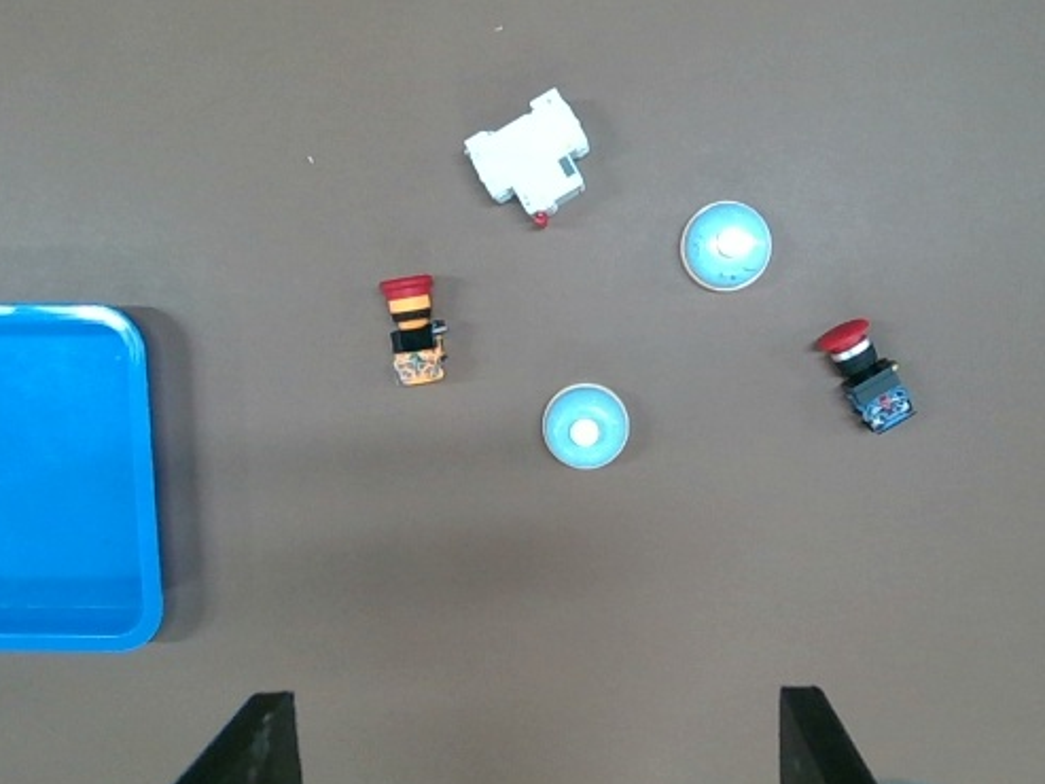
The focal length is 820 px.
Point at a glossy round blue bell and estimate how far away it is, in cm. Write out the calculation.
Location: (725, 242)
Edges: (681, 246), (770, 246)
Size in pixels = 770 - 681 = 89 px
Physical size ≈ 6.2 cm
Depth = focal length × physical size / size in pixels = 820 × 6.2 / 89 = 57.1 cm
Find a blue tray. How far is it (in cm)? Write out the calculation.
Location: (32, 520)
Edges: (36, 306), (36, 649)
Size in pixels = 649 - 306 = 343 px
Physical size ≈ 26.3 cm
Depth = focal length × physical size / size in pixels = 820 × 26.3 / 343 = 62.9 cm
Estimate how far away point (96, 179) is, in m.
0.61
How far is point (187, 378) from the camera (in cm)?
62.3
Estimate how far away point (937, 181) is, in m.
0.59
